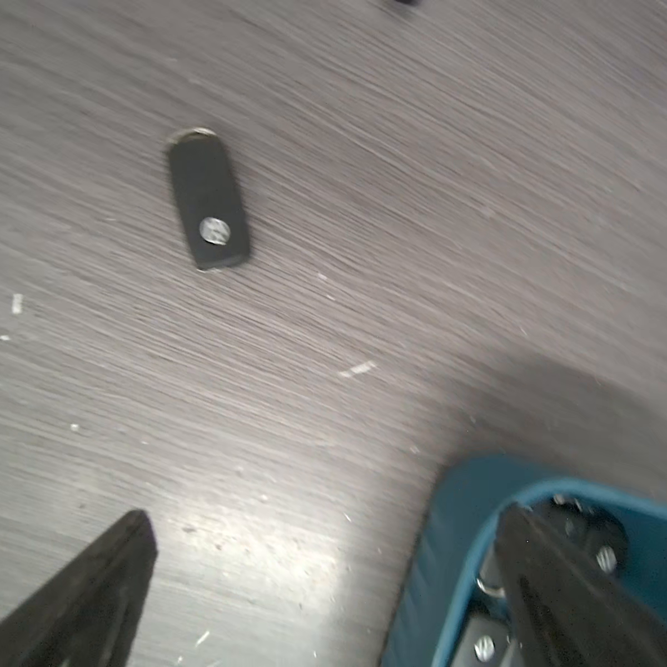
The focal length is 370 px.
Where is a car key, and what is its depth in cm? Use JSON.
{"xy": [207, 199], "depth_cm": 19.1}
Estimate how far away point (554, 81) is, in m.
0.240
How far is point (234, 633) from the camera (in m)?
0.222
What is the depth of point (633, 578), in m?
0.227
